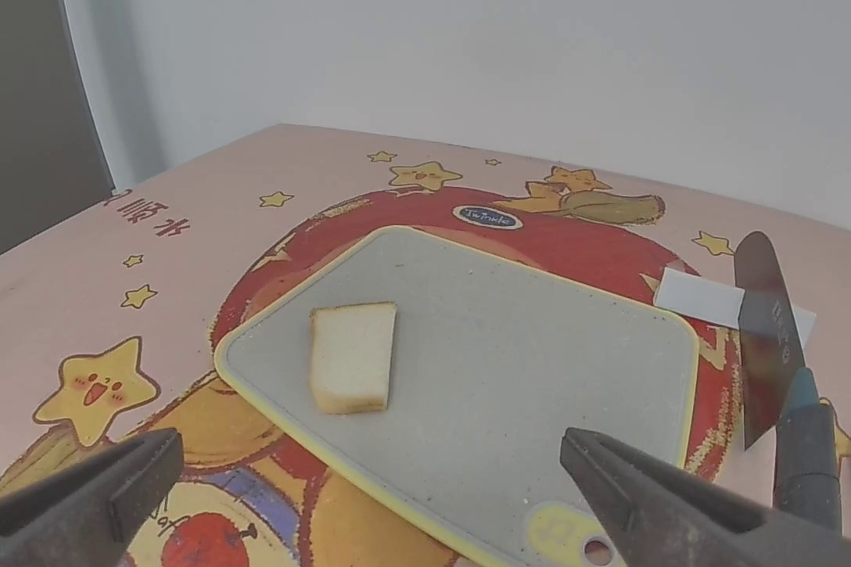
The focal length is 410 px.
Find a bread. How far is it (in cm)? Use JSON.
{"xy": [354, 355], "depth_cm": 22.2}
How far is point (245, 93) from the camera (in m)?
0.719
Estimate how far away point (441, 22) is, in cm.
47.6
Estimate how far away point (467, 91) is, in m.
0.502
